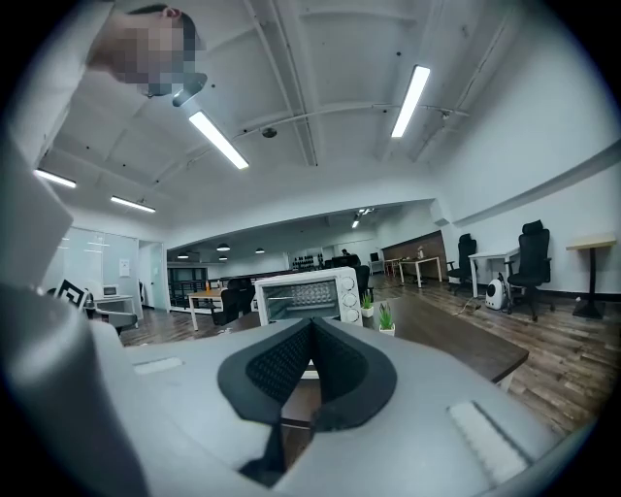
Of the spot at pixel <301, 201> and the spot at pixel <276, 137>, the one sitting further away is the spot at pixel <301, 201>.
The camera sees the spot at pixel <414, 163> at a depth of 2.76m.
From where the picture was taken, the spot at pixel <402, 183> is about 2.79m away.
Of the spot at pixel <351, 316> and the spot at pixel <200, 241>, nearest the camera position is the spot at pixel <351, 316>.
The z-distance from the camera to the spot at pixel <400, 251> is 4.76m.
